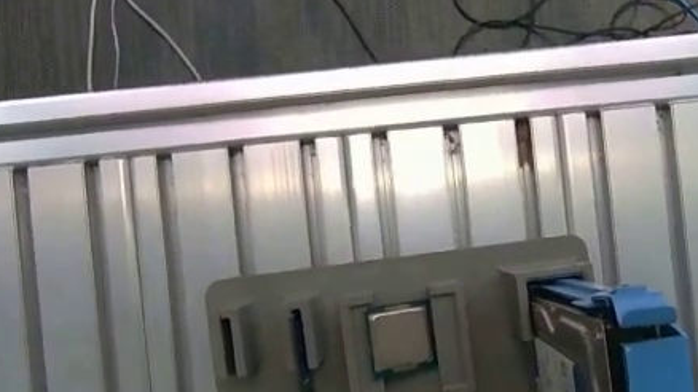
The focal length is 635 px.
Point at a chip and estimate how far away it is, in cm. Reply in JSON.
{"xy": [397, 340], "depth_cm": 33.1}
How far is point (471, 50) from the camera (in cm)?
120.1
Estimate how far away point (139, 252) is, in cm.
34.8
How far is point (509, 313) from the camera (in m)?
0.335
